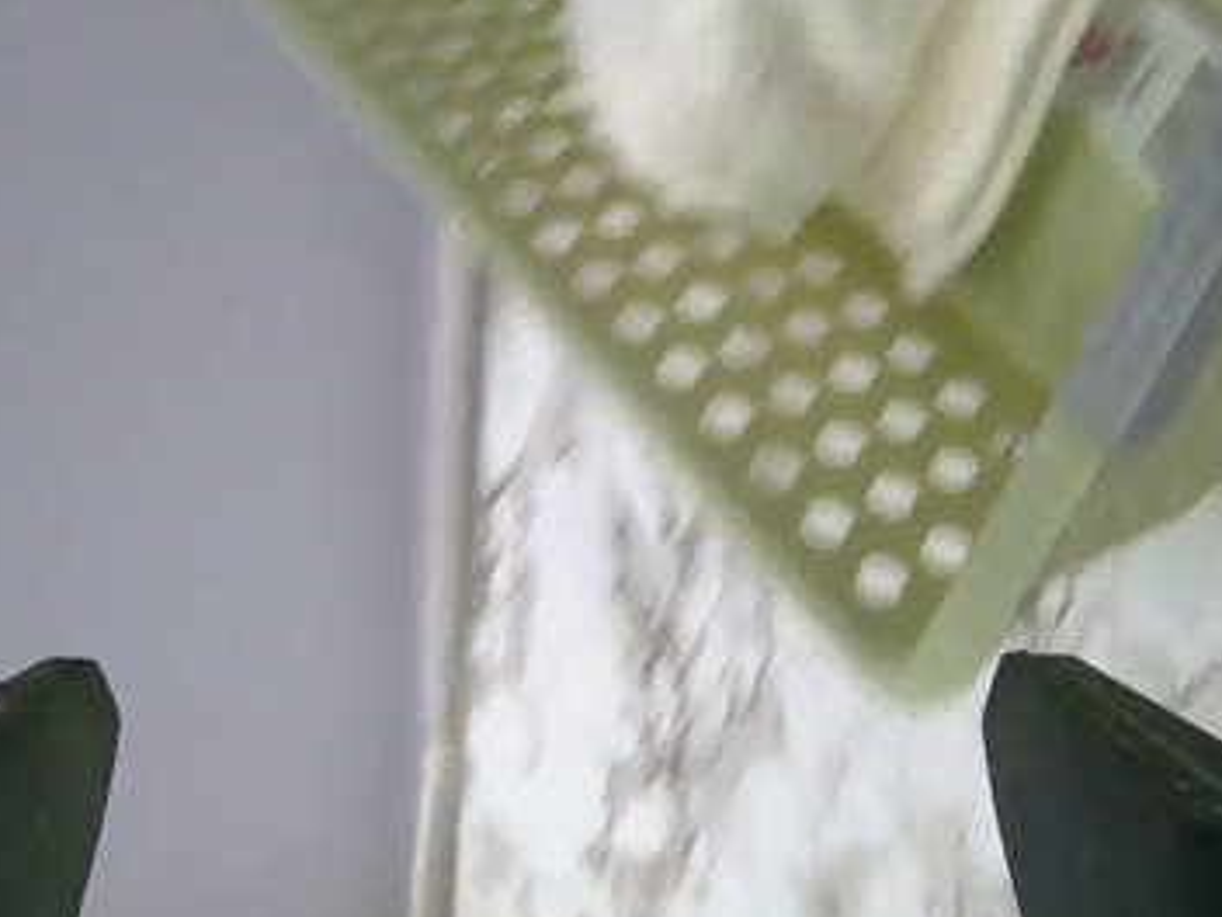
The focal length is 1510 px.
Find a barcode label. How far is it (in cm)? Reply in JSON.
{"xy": [1147, 57], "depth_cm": 27.1}
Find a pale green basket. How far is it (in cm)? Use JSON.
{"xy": [932, 446], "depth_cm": 28.9}
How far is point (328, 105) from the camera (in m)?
0.45
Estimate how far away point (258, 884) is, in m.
0.62
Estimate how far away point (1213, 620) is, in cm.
29.3
